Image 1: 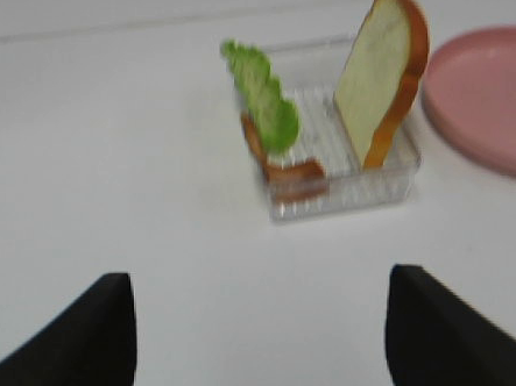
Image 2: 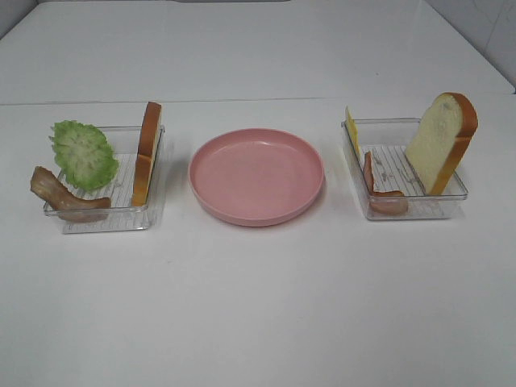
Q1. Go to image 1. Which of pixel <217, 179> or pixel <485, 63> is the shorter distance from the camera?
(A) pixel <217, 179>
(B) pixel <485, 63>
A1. (A) pixel <217, 179>

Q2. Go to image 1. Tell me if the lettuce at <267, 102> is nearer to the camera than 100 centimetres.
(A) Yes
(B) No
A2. (A) Yes

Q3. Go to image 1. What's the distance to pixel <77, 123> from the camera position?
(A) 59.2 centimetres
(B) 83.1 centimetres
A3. (A) 59.2 centimetres

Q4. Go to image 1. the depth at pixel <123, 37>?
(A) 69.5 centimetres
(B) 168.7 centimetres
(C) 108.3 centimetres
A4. (A) 69.5 centimetres

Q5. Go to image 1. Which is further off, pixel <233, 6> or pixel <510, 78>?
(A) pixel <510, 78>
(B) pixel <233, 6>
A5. (B) pixel <233, 6>

